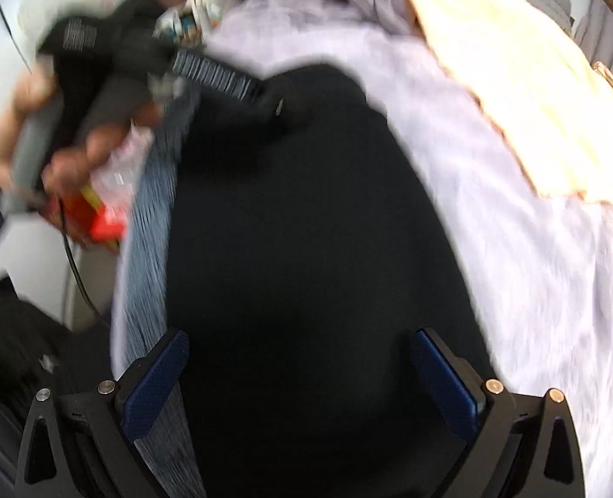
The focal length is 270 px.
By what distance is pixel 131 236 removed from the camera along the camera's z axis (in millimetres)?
136

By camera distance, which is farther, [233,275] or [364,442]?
[233,275]

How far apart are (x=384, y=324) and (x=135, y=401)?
0.11 meters

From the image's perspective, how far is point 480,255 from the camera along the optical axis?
145 mm

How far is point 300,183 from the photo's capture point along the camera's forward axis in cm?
15.0

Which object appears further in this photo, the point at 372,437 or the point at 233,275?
the point at 233,275

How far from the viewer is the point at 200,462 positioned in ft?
0.30

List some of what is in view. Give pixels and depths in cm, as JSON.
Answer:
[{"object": "red box", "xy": [104, 219], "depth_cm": 62.2}, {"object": "pants", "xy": [306, 241], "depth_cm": 13.6}]

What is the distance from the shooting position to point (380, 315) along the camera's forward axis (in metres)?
0.12

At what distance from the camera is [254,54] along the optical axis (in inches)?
10.74

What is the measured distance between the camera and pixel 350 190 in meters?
0.15

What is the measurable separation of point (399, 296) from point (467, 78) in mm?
310

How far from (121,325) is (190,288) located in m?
0.05

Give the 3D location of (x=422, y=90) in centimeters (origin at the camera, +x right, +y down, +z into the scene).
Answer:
(12.5, -17.0, 22.5)

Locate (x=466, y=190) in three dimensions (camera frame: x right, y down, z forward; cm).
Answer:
(12.0, -4.4, 16.8)

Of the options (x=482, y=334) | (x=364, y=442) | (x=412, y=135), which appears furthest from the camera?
(x=412, y=135)

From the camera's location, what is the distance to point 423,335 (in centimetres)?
10.1

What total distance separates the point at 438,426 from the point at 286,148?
7.18 inches
